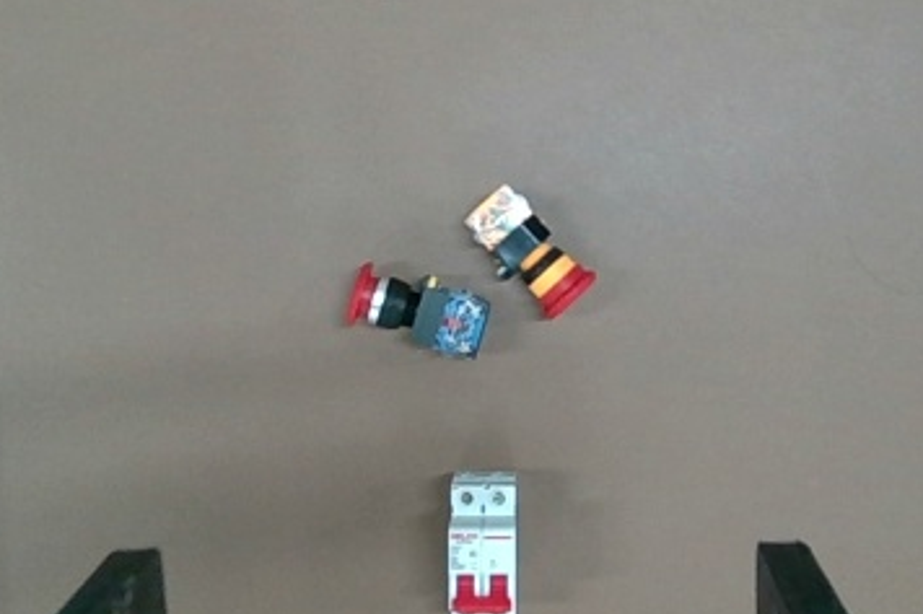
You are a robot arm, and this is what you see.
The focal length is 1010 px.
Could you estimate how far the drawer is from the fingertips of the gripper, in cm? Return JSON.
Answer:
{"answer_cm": null}
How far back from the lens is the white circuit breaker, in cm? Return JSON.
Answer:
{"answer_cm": 52.7}
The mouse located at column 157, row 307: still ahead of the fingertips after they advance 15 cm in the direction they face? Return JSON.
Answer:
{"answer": null}
